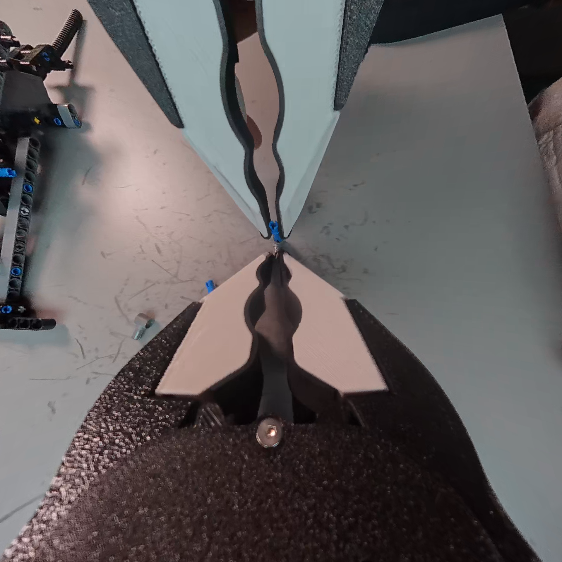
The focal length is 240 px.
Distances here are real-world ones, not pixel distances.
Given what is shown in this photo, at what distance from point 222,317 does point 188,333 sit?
0.043ft

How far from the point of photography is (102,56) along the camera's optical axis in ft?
0.657

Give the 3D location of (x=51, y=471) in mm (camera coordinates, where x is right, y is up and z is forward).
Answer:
(-129, -108, 133)

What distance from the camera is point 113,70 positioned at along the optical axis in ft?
0.644

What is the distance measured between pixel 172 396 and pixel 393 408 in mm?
58

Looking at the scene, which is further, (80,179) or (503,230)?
(80,179)

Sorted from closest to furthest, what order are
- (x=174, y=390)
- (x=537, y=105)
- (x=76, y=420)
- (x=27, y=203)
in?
(x=174, y=390)
(x=76, y=420)
(x=27, y=203)
(x=537, y=105)

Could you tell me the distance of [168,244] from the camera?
0.528ft

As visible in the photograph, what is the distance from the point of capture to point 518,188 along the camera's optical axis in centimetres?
15.6

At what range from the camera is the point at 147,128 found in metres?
0.182

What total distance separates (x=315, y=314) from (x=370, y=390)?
33 mm

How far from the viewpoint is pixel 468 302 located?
14.2cm

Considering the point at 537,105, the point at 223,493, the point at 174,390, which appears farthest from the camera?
the point at 537,105

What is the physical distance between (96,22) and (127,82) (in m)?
0.078

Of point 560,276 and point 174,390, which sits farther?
point 560,276

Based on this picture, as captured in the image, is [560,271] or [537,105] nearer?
[560,271]

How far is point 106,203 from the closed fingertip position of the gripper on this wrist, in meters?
0.134

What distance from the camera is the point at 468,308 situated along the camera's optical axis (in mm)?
141

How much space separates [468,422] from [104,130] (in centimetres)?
31.3

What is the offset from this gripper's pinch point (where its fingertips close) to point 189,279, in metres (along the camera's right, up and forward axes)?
(-0.060, -0.013, 0.002)

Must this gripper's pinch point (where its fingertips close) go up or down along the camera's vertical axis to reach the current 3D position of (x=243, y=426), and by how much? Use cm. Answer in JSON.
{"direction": "down", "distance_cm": 4.7}

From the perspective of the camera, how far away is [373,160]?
6.56 inches

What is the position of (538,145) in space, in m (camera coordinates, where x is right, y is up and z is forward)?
(0.181, 0.096, 0.166)

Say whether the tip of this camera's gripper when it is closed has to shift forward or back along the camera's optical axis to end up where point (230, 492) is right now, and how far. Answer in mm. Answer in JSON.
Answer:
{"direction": "back", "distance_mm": 110}

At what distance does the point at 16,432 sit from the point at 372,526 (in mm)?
204

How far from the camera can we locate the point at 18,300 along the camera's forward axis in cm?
15.6

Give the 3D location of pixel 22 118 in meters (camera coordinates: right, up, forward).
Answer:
(-0.175, 0.110, 0.160)
